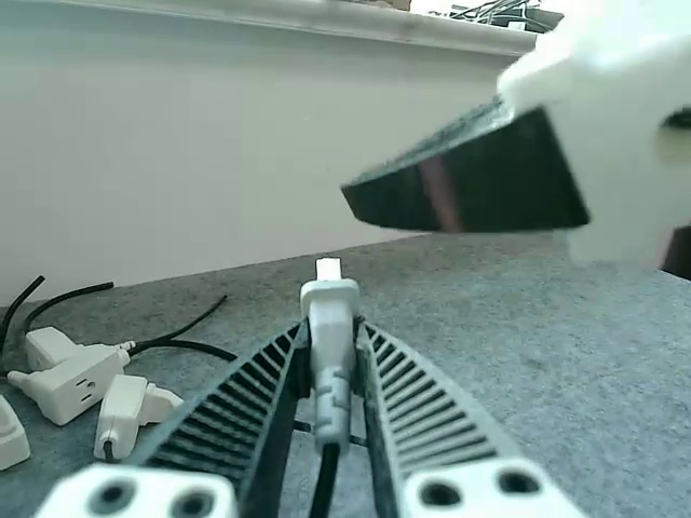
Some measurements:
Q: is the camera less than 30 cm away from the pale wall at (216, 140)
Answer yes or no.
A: No
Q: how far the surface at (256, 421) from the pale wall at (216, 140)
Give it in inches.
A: 16.1 in
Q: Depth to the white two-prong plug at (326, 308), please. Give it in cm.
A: 12.7 cm
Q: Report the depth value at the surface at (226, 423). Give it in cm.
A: 9.1 cm
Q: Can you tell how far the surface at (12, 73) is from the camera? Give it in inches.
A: 14.3 in
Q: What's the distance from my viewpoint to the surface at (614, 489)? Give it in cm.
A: 28.9 cm
